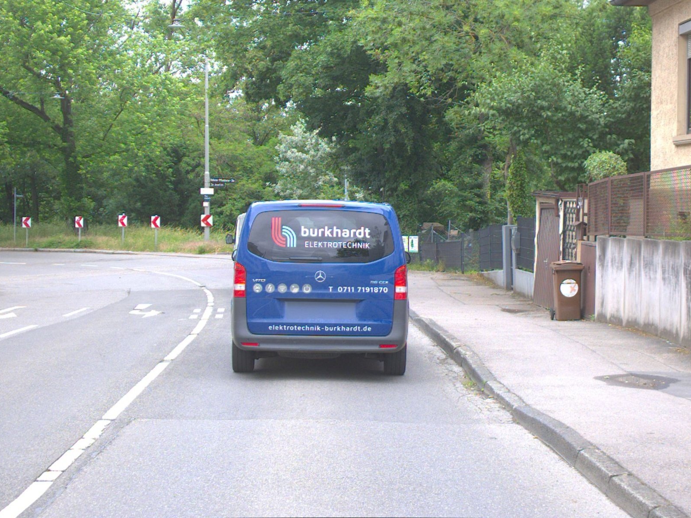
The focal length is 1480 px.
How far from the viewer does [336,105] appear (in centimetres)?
4808

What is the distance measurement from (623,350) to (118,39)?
53.5 m

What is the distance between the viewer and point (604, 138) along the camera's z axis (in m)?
27.9

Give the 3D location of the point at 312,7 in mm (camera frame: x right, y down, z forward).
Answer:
(-997, -7687, 45511)

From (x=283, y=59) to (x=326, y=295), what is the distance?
110 ft

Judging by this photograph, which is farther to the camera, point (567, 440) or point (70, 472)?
point (567, 440)

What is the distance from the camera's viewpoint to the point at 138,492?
8.65m

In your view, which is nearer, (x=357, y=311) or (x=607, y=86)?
(x=357, y=311)

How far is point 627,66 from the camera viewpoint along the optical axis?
28959 millimetres

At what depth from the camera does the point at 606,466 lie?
29.4 feet

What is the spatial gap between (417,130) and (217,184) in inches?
1232

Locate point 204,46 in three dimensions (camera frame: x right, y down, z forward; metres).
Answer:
(-6.90, -10.37, 72.68)

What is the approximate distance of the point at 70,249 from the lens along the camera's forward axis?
68305mm

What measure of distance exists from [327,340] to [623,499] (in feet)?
21.4

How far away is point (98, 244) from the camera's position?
69123 mm

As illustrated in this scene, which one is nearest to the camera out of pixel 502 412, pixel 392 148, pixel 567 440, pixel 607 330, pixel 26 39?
pixel 567 440

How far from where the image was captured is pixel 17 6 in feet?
223

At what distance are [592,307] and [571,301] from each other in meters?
0.33

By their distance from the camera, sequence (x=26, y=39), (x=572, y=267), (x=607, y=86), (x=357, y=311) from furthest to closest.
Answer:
1. (x=26, y=39)
2. (x=607, y=86)
3. (x=572, y=267)
4. (x=357, y=311)

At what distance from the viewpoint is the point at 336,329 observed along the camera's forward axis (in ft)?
47.9

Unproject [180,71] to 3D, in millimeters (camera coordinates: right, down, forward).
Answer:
(-7844, -8835, 70178)

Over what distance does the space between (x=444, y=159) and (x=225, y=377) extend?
3278cm

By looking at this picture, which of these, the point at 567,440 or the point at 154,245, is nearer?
the point at 567,440
